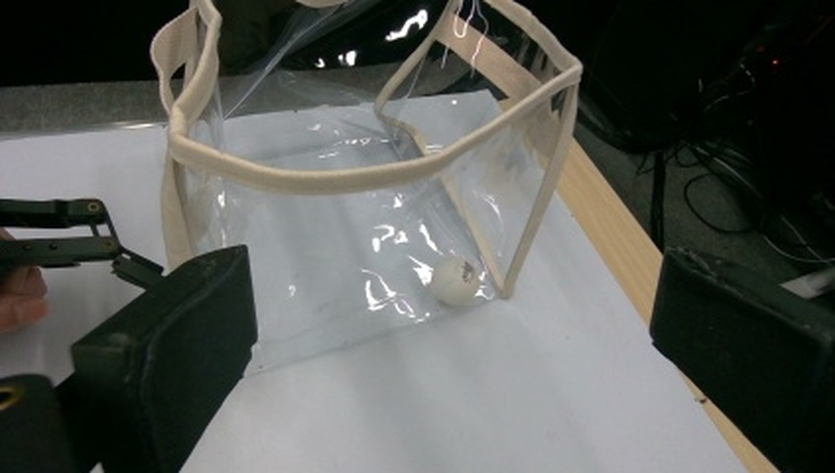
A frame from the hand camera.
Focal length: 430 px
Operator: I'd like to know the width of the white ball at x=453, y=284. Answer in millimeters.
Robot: 39 mm
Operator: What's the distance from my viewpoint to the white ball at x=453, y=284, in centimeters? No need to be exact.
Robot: 35 cm
